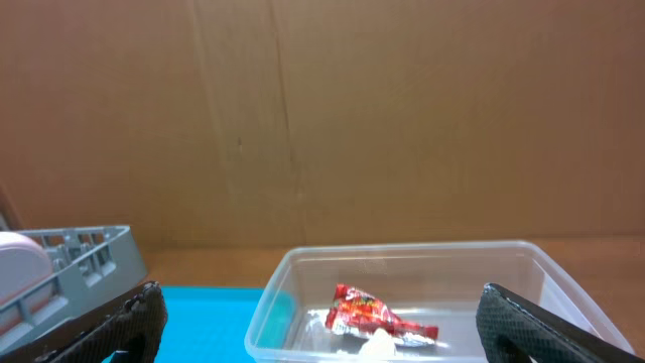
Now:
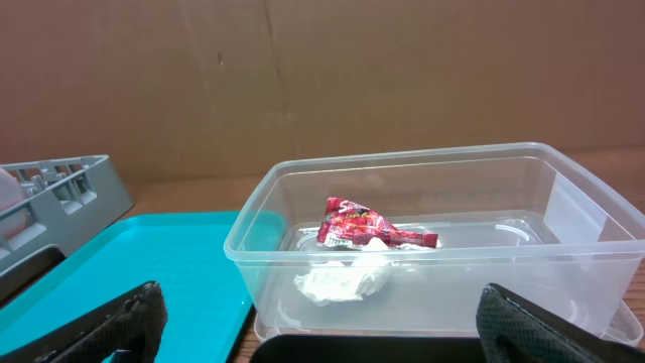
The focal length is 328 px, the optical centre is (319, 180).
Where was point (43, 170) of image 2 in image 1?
[66, 238]
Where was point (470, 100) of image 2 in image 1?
[466, 187]
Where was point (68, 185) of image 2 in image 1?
[91, 257]
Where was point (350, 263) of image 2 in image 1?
[355, 361]
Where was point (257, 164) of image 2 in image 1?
[267, 237]
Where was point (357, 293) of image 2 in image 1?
out of view
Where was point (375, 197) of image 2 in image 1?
[380, 280]
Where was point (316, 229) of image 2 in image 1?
[325, 313]
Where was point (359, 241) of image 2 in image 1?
[364, 330]
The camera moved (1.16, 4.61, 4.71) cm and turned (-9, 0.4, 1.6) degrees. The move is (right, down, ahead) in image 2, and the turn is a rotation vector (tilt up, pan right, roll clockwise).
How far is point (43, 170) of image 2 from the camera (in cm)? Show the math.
Match in image 1: (66, 238)
Lens distortion: small
Without the rotation = (66, 238) rotated by (9, -0.4, -1.6) degrees = (68, 193)
Shift in x = 68 - 43 = 25 px
Pixels from centre = 68 - 319 = -251 px
Depth = (focal length × move right - pixels from centre × move ahead) / shift = (328 × 1.16 - (-251) × 4.71) / 25 = (380.48 - (-1182.21)) / 25 = 1562.69 / 25 = 62.5 cm
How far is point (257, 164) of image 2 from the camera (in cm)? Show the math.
Match in image 1: (267, 237)
Lens distortion: small
Without the rotation = (267, 237) rotated by (9, -0.4, -1.6) degrees = (266, 186)
Shift in y = 186 - 164 = 22 px
Pixels from centre = 186 - 180 = 6 px
Depth = (focal length × move down - pixels from centre × move ahead) / shift = (328 × 4.61 - 6 × 4.71) / 22 = (1512.08 - 28.26) / 22 = 1483.82 / 22 = 67.4 cm
